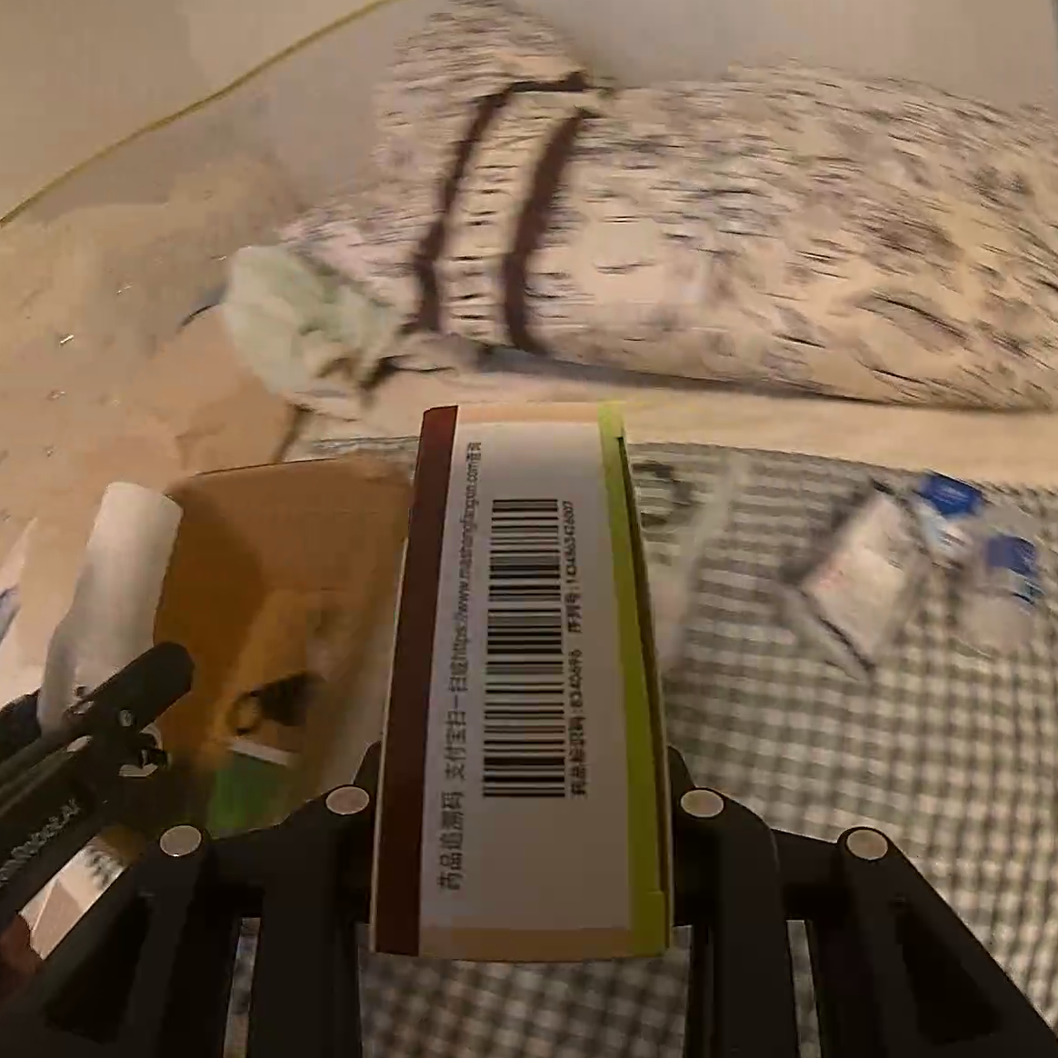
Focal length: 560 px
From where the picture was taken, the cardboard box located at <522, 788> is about 8 centimetres away.
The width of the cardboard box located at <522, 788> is 4 centimetres.
